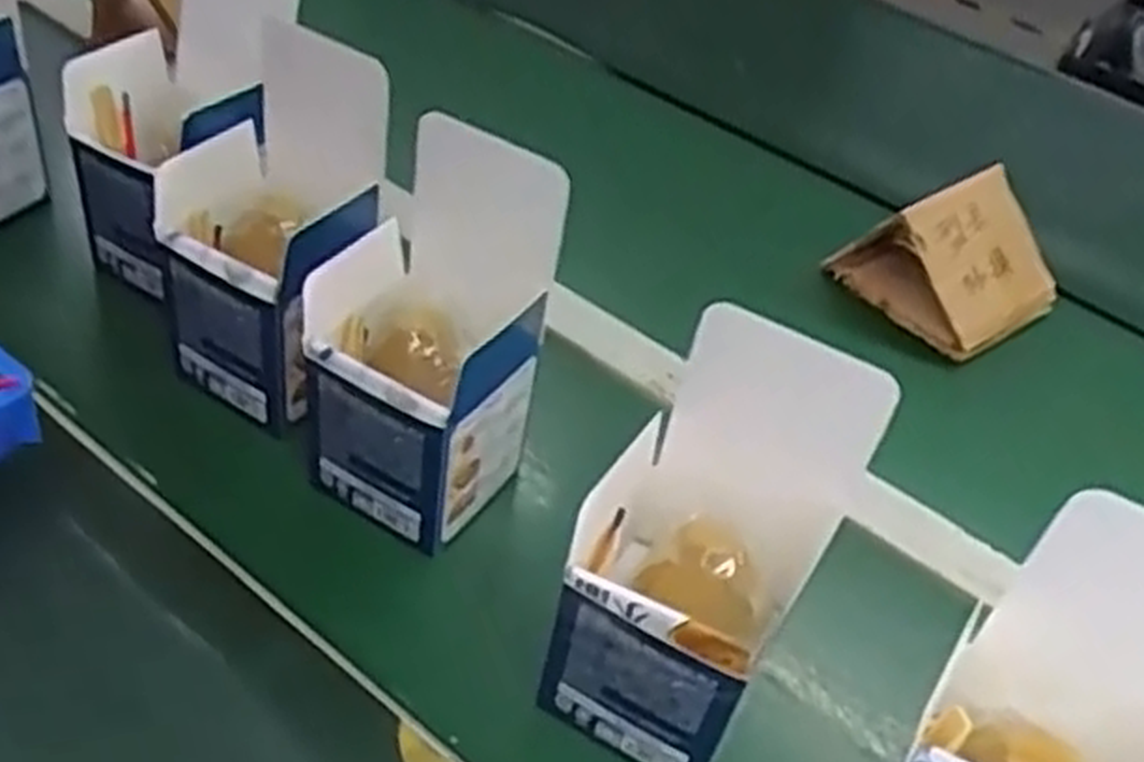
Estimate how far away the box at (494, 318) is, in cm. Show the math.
Opposite edges: (461, 120), (386, 529)
Real size ≈ 20.2 cm
Size in the image = √((461 − 386)² + (529 − 120)²) = 416 px
Focal length ≈ 1140 px
Depth = focal length × real size ÷ size in the image = 1140 × 20.2 ÷ 416 = 55.4 cm
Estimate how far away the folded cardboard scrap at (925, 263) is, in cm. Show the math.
Opposite edges: (823, 270), (1004, 166)
Real size ≈ 13.8 cm
Size in the image = √((1004 − 823)² + (270 − 166)²) = 209 px
Depth = focal length × real size ÷ size in the image = 1140 × 13.8 ÷ 209 = 75.3 cm
